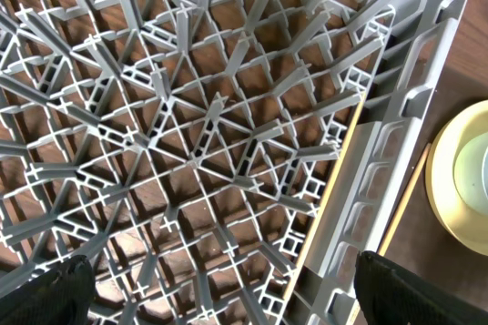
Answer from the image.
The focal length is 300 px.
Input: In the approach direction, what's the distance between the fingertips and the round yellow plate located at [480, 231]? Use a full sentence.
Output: The remaining forward travel before the fingers are even with the round yellow plate is 211 mm.
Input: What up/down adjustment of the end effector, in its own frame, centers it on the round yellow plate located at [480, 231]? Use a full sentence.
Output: The gripper's vertical error to the round yellow plate located at [480, 231], expressed in its own frame, is 156 mm down.
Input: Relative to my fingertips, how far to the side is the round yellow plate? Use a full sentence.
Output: Seen from the wrist camera, the round yellow plate is offset from the fingertips by 313 mm to the right.
